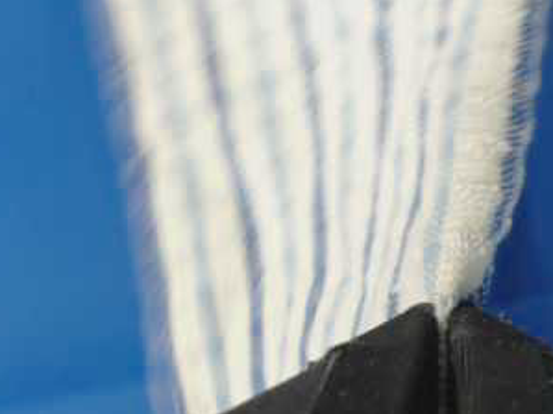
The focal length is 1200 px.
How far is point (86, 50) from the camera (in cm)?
32.2
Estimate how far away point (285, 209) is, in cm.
29.2
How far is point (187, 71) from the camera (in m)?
0.31
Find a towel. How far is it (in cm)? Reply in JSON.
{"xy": [326, 93], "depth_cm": 29.6}
